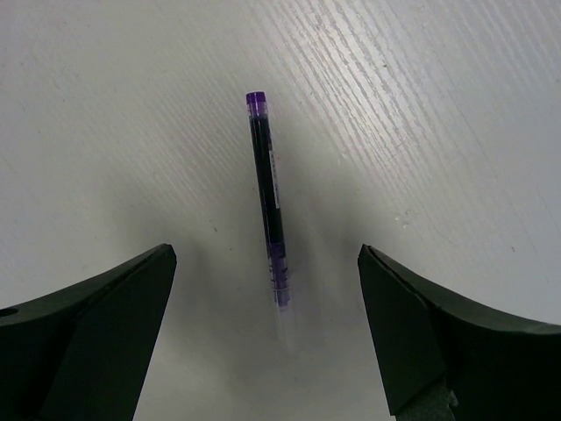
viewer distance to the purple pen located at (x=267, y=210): 18cm
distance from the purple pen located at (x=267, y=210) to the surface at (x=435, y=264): 9cm
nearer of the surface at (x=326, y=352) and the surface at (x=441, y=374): the surface at (x=441, y=374)
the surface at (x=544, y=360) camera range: 5cm
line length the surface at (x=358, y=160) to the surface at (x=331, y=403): 15cm
